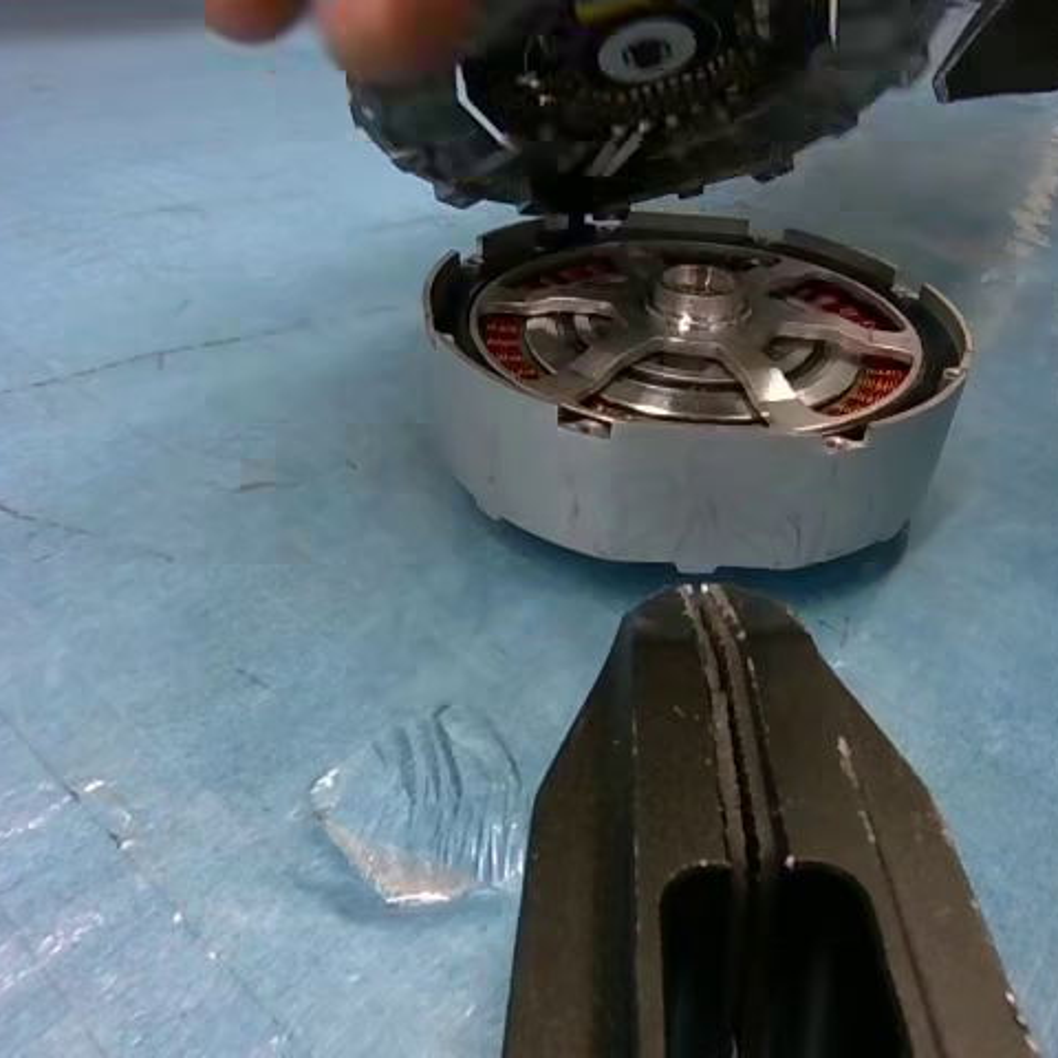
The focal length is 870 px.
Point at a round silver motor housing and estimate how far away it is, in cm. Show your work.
Location: (768, 494)
Opposite edges: (432, 351), (945, 434)
Span in pixels = √((945 − 432)² + (434 − 351)²) = 520 px
Physical span ≈ 7.9 cm
Depth = focal length × physical span ÷ span in pixels = 870 × 7.9 ÷ 520 = 13.2 cm
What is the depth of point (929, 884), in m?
0.06
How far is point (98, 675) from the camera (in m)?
0.12
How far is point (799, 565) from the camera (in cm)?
13.4
